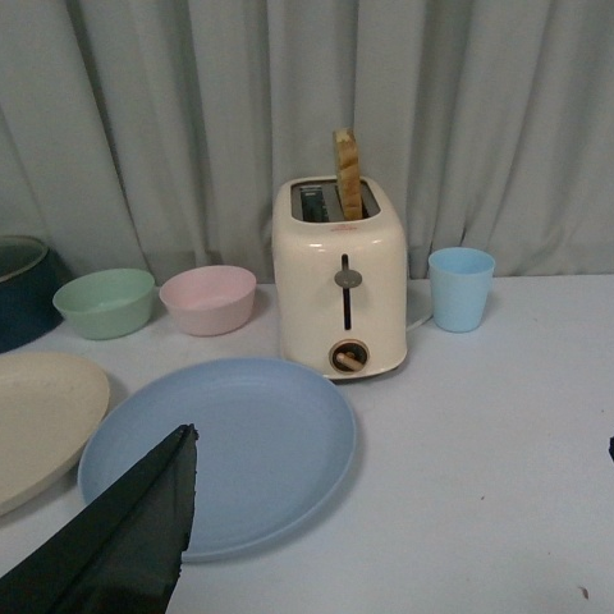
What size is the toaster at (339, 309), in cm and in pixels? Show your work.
Real size ≈ 19.1 cm
Endpoints: (339, 200), (339, 379)
Size in the image = 379 − 200 = 179 px
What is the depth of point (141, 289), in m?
0.67
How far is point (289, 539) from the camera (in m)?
0.38
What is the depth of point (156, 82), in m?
0.55
